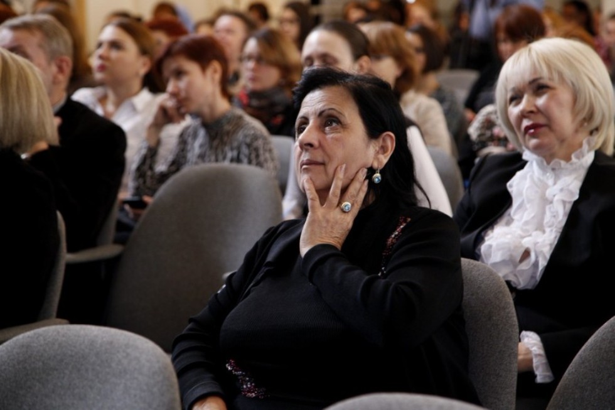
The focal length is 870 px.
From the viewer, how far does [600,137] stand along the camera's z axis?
2334 mm

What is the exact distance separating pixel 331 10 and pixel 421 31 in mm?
4872

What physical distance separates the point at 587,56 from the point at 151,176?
1.93 metres

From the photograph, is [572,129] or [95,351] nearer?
[95,351]

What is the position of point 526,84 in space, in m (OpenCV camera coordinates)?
(0.59, -0.33, 2.37)

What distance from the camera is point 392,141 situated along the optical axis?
75.3 inches

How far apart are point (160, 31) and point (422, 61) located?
171 cm

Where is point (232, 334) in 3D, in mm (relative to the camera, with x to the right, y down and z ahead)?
(-156, 269, 1820)

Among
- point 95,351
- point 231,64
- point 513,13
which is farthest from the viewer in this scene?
point 231,64

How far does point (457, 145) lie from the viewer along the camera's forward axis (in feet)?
16.0

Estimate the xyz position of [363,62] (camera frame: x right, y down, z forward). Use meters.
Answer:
(0.21, -0.55, 3.36)

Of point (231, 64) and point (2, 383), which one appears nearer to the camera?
point (2, 383)

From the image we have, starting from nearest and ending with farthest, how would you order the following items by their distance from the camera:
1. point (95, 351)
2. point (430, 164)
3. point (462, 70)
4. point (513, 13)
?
point (95, 351) → point (430, 164) → point (513, 13) → point (462, 70)

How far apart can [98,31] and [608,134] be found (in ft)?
19.6

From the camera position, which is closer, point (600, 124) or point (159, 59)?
point (600, 124)

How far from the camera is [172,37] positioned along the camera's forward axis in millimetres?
5633

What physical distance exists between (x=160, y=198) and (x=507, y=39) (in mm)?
2617

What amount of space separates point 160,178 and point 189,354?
1.75 metres

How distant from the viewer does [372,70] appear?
11.5ft

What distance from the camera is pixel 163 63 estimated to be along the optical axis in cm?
366

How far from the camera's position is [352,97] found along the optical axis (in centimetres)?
193

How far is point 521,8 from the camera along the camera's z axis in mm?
4867

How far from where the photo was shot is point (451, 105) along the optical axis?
4.95m
